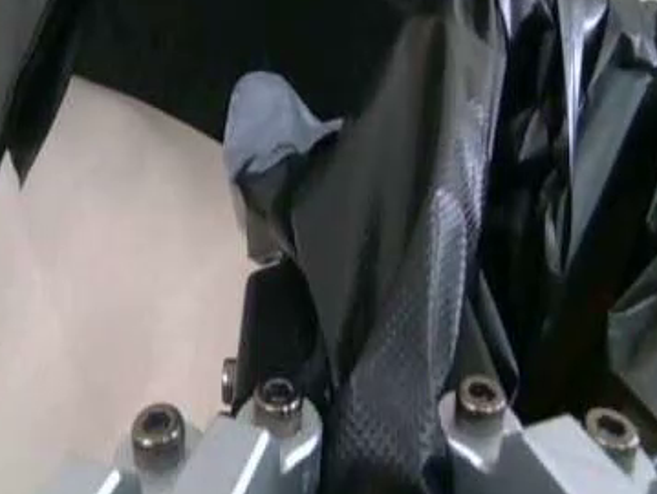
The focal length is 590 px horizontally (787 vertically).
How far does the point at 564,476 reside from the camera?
0.073m

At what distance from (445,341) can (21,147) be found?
0.193m

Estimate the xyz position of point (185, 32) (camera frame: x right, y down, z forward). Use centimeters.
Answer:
(-7.6, -8.5, 31.1)

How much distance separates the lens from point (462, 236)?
0.106 m

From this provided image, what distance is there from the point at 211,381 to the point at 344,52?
8.75 inches

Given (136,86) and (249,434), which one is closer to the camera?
(249,434)

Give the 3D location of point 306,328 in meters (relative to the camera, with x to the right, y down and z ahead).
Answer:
(-0.004, 0.012, 0.114)

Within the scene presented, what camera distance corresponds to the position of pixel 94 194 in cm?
33.8

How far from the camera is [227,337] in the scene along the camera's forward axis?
1.436 ft

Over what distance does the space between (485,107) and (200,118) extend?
24.3 centimetres

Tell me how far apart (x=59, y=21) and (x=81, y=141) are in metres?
0.118

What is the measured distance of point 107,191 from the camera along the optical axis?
342mm

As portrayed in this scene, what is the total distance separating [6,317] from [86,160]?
90 millimetres

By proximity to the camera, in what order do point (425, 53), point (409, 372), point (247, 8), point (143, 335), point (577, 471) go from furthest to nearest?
1. point (143, 335)
2. point (247, 8)
3. point (425, 53)
4. point (409, 372)
5. point (577, 471)

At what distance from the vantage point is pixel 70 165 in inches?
12.74

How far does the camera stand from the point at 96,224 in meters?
0.346

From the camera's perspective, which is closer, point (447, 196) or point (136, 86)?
point (447, 196)

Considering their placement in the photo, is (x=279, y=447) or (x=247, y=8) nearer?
(x=279, y=447)

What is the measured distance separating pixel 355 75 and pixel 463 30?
214 millimetres

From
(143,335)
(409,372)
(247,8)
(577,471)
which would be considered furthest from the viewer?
(143,335)

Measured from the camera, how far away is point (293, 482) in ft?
0.293

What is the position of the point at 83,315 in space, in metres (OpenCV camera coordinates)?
(-0.156, 0.033, 0.368)

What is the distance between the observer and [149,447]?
8.7 centimetres
